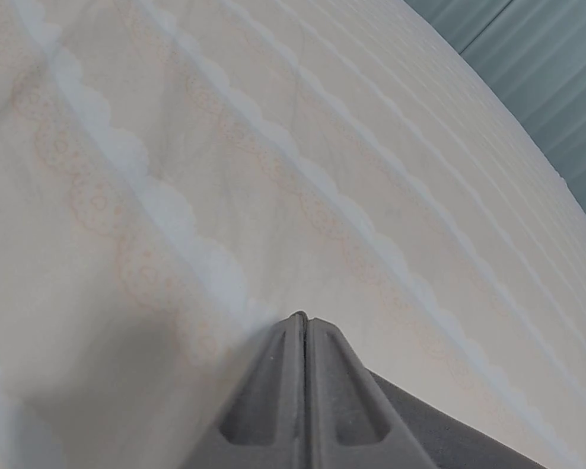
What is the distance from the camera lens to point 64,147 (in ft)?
0.317

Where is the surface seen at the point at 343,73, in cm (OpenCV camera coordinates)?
(4.4, -14.1, 24.6)

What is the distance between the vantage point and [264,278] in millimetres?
122

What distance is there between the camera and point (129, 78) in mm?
125

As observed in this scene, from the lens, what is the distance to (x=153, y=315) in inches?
3.73

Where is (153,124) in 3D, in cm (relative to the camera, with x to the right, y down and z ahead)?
(-6.2, -4.6, 12.3)

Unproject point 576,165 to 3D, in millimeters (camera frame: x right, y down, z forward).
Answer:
(1233, -239, 1012)

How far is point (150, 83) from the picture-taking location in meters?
0.131

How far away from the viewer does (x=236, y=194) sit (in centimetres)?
13.2

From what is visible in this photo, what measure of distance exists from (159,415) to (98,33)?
0.174m

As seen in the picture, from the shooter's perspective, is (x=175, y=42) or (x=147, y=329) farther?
(x=175, y=42)

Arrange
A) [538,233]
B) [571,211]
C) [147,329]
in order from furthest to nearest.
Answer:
[571,211] > [538,233] > [147,329]

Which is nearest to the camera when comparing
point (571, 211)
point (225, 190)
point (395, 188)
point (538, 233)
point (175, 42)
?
point (225, 190)

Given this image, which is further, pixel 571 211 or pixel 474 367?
pixel 571 211

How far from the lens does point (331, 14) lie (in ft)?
1.049

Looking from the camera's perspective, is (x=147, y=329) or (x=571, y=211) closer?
(x=147, y=329)

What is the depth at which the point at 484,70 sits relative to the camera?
3.371 ft

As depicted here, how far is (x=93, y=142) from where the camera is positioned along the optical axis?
104mm

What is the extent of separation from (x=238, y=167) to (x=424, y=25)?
3.280 feet

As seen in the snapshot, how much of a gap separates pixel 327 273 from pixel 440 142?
0.763ft

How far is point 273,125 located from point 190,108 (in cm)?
4.7

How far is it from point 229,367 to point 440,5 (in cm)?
146.3

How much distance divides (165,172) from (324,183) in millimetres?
84
